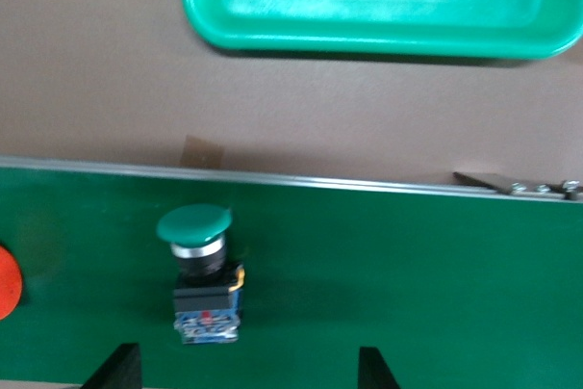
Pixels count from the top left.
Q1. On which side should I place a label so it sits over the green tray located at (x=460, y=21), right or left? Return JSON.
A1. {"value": "right"}

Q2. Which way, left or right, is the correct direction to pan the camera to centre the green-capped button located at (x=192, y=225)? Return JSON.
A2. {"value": "left"}

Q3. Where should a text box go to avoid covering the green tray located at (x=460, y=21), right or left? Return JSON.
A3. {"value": "left"}

